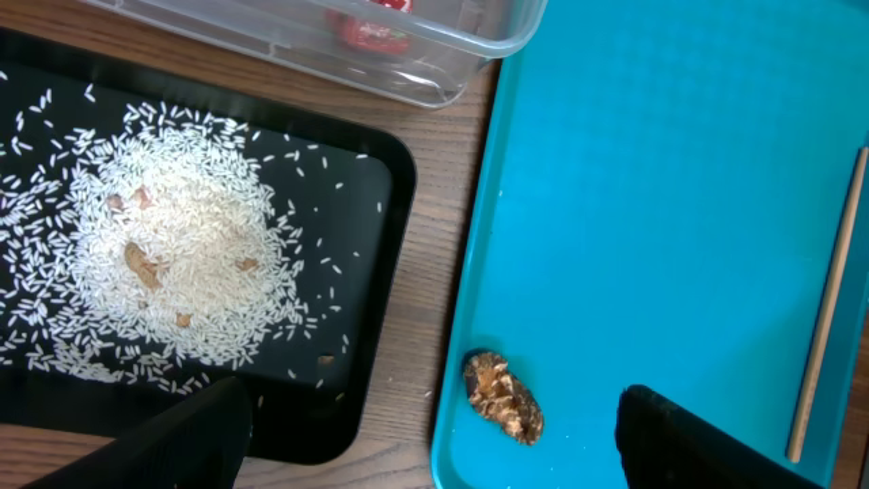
Coming at the chopstick at pixel column 797, row 435 from the side nearest the gripper: is that from the left or right in the image?
Answer: left
To tow the chopstick at pixel column 797, row 435 closer to the centre of the photo, which side of it should the rope be tied to, left or right?
Answer: left
